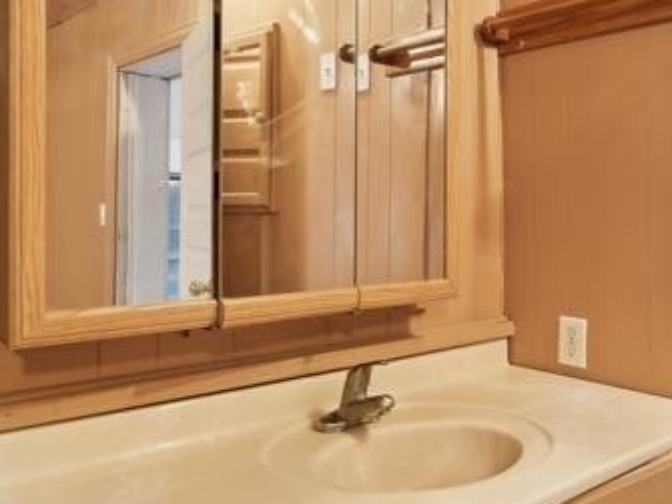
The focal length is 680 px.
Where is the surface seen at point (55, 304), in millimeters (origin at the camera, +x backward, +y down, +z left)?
(-917, 66, 362)

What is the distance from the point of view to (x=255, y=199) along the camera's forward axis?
1.16 metres

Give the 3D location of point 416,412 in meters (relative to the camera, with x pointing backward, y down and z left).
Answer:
(-1.27, 0.30, -0.15)

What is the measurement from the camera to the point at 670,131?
1.27 metres

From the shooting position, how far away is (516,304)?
5.18 feet

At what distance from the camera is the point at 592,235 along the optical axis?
4.62 ft

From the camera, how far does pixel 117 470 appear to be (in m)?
0.99

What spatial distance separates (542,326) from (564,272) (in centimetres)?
14

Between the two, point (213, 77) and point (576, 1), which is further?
point (576, 1)

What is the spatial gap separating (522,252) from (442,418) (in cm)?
49

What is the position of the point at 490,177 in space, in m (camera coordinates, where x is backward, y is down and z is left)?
(-1.56, -0.17, -0.36)

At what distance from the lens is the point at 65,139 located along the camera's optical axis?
94 cm

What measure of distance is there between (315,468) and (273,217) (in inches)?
16.3

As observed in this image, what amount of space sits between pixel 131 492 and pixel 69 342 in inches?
8.3

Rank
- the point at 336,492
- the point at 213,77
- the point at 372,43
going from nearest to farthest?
1. the point at 336,492
2. the point at 213,77
3. the point at 372,43

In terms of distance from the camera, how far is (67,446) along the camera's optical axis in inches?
38.9

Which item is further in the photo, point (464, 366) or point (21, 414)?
point (464, 366)

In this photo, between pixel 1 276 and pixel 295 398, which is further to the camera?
pixel 295 398

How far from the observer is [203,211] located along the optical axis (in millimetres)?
1083

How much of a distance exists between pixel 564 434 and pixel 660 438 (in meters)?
0.15

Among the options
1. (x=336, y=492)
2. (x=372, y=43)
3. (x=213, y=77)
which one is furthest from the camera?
(x=372, y=43)

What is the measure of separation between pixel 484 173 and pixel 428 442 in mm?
636

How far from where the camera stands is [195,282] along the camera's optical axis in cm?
107
